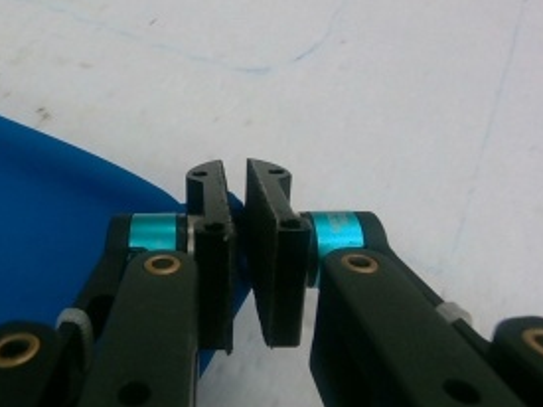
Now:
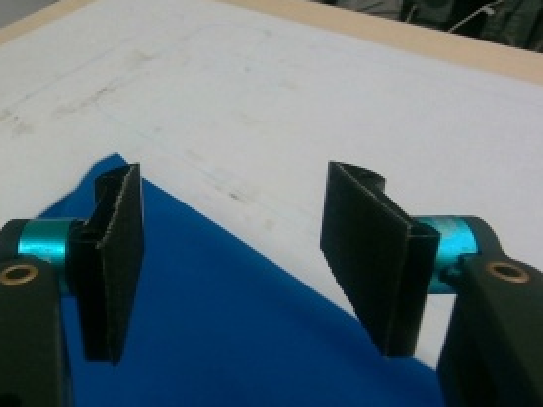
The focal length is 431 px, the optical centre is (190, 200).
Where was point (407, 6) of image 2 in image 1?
out of view
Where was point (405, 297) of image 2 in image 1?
on the gripper
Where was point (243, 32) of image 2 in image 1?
out of view
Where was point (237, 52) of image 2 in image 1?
out of view
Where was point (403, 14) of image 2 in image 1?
out of view
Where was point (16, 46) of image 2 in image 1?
out of view
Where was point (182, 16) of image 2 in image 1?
out of view
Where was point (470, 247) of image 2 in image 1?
on the gripper
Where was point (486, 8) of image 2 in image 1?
out of view
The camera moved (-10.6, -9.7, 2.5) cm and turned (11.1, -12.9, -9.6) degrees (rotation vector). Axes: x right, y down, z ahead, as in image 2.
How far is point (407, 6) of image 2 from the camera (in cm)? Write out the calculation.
Same point in image 1: out of view, so can't triangulate
Depth ≈ 140.0 cm
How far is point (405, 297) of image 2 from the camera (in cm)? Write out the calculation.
Same point in image 1: it moves with the camera, so can't triangulate
Depth ≈ 7.8 cm
